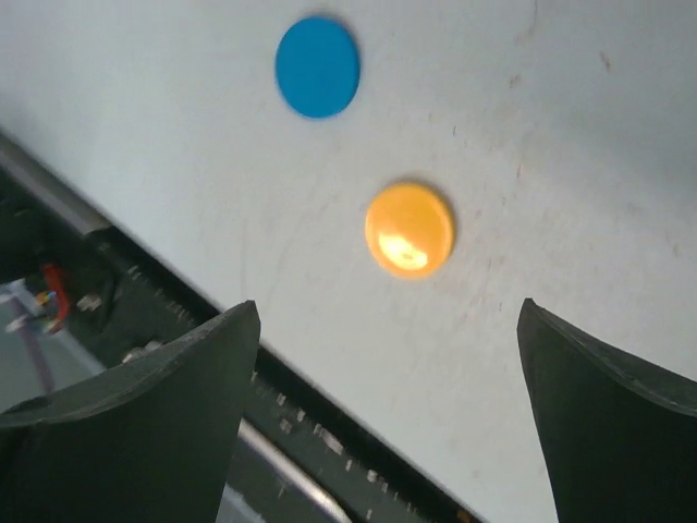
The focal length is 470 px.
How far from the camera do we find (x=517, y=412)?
246 mm

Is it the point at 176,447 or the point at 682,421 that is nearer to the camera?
the point at 682,421

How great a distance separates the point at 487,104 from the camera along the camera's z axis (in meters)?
0.21

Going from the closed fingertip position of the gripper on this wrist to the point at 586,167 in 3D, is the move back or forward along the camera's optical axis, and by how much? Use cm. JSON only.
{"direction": "forward", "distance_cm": 4.7}

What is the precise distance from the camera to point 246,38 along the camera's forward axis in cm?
26.8

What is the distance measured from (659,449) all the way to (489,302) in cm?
17.1

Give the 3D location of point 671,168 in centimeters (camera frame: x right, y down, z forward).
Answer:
(13.2, -3.8, 18.0)

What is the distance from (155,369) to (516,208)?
6.90 inches

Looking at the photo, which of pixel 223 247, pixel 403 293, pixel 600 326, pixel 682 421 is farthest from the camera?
pixel 223 247

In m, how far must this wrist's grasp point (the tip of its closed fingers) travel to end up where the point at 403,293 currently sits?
0.11

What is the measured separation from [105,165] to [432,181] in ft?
0.85

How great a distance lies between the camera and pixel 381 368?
0.28 m

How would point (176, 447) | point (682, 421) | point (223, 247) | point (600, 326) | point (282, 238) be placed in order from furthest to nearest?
point (223, 247) → point (282, 238) → point (600, 326) → point (176, 447) → point (682, 421)

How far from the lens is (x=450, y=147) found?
0.23m

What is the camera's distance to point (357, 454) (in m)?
0.32

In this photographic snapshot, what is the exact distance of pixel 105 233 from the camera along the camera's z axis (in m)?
0.39

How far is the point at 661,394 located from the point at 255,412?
31.8 cm

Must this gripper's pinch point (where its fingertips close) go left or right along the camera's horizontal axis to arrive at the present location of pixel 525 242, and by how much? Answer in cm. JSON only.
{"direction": "right", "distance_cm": 7.3}

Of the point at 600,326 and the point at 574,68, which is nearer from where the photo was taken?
the point at 574,68

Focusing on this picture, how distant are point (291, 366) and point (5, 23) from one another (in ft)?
1.10

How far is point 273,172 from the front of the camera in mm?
285

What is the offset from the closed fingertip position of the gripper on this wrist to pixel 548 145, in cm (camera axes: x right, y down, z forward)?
(7.7, -6.9, 5.3)

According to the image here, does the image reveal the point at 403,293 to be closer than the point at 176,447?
No

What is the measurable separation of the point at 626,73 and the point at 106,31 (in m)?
0.32

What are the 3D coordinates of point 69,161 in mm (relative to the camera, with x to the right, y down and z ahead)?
(-217, -78, 385)

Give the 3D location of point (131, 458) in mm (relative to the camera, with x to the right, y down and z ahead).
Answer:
(-35, 32, 80)

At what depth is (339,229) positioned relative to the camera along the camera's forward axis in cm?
27.2
